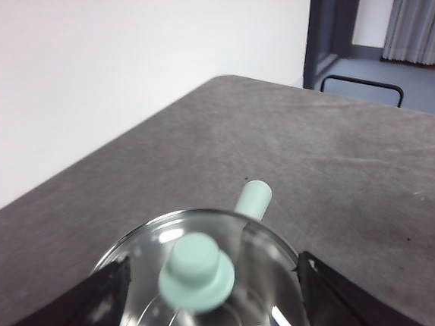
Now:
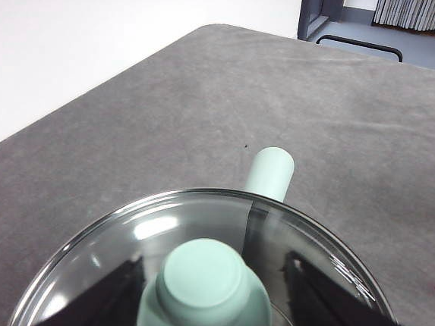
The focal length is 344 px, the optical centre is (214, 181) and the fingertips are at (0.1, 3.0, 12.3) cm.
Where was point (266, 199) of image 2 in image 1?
[244, 216]
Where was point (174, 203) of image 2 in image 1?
[184, 219]
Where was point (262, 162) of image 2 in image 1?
[246, 191]
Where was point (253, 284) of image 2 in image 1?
[221, 259]
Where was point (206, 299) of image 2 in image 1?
[192, 263]
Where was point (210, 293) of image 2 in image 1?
[196, 260]
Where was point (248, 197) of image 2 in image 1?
[232, 215]
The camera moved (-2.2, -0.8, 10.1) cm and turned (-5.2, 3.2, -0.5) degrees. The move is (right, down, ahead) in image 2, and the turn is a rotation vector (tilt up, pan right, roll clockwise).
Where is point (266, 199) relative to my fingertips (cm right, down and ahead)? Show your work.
Same point in image 1: (244, 216)
Lens distortion: small
Without the rotation = (244, 216) rotated by (5.2, -3.2, 0.5) degrees = (224, 185)
Parallax in x = 224 - 266 = -42 px
Pixels from centre = 224 - 214 = 10 px
Depth = (focal length · move right - pixels from centre · move ahead) / parallax = (344 · (-2.2) - 10 · 10.1) / (-42) = (-756.8 - 101) / (-42) = -857.8 / (-42) = 20.4 cm
Right of the camera = (x - centre x) · depth / focal length = (266 - 214) · 20.4 / 344 = 3.1 cm
Down from the camera = (y - centre y) · depth / focal length = (199 - 181) · 20.4 / 344 = 1.1 cm
Offset = (right, down, depth) - fingertips = (3.1, 1.1, 20.4) - (0.1, 3.0, 12.3) = (3.0, -1.9, 8.1) cm
Is that point where the fingertips would close? no
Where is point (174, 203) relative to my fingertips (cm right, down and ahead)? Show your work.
Same point in image 1: (184, 219)
Lens distortion: small
Without the rotation = (184, 219) rotated by (5.2, -3.2, 0.5) degrees = (165, 187)
Parallax in y = 187 - 203 = -16 px
Pixels from centre = 187 - 181 = 6 px
Depth = (focal length · move down - pixels from centre · move ahead) / parallax = (344 · (-0.8) - 6 · 10.1) / (-16) = (-275.2 - 60.6) / (-16) = -335.8 / (-16) = 21.0 cm
Right of the camera = (x - centre x) · depth / focal length = (174 - 214) · 21.0 / 344 = -2.4 cm
Down from the camera = (y - centre y) · depth / focal length = (203 - 181) · 21.0 / 344 = 1.3 cm
Offset = (right, down, depth) - fingertips = (-2.4, 1.3, 21.0) - (0.1, 3.0, 12.3) = (-2.5, -1.7, 8.7) cm
Is that point where the fingertips would close? no
